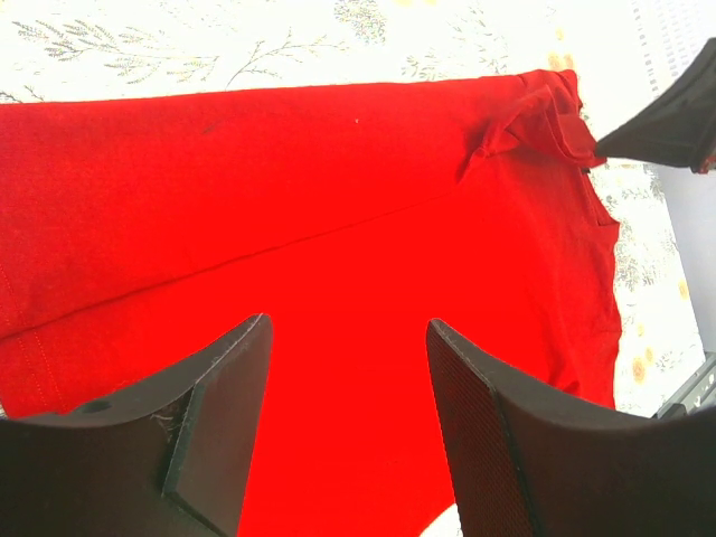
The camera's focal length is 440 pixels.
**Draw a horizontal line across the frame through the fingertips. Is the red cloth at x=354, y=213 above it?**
yes

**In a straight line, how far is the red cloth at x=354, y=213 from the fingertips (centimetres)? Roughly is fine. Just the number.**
19

